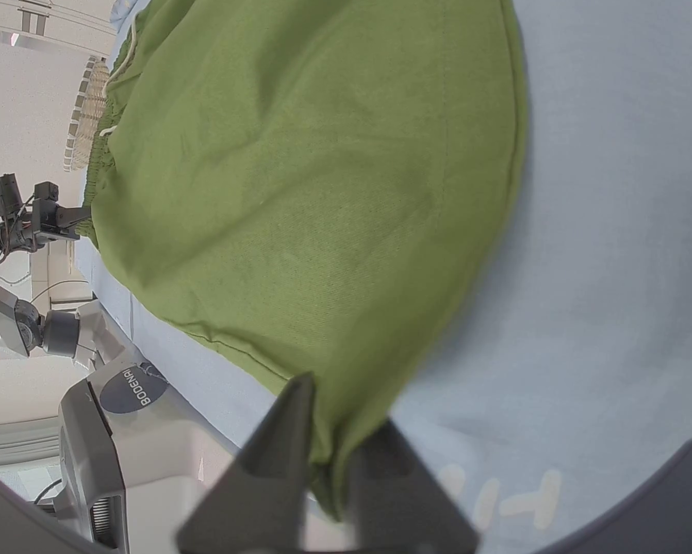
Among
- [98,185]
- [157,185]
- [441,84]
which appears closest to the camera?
[441,84]

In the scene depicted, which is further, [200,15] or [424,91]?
[200,15]

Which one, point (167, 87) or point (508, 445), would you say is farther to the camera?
point (167, 87)

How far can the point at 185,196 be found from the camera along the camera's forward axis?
15.0 centimetres

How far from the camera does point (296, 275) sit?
97 mm

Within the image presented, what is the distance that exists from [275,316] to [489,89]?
110mm

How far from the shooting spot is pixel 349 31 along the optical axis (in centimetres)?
8.1

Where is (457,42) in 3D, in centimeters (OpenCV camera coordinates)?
(3.9, -7.4, 6.3)

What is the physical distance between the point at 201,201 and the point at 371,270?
114 millimetres

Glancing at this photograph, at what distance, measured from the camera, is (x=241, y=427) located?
0.458ft

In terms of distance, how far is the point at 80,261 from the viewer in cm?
51.9

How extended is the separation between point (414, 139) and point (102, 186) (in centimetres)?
38.6

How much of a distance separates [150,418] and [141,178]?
0.708 feet

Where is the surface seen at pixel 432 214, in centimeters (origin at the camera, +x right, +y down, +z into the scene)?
(2.6, -1.8, 7.6)

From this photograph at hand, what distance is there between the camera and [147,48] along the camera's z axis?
0.168 m

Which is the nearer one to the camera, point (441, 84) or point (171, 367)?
point (441, 84)

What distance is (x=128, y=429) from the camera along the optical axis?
0.163 meters

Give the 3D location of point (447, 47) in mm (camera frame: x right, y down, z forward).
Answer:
(36, -73, 65)

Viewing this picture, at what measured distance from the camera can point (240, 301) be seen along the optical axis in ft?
0.375

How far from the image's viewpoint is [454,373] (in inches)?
3.27

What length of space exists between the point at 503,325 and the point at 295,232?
2.93 inches

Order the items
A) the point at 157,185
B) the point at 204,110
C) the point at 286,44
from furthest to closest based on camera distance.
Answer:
the point at 157,185
the point at 204,110
the point at 286,44

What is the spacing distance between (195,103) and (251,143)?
6.4cm
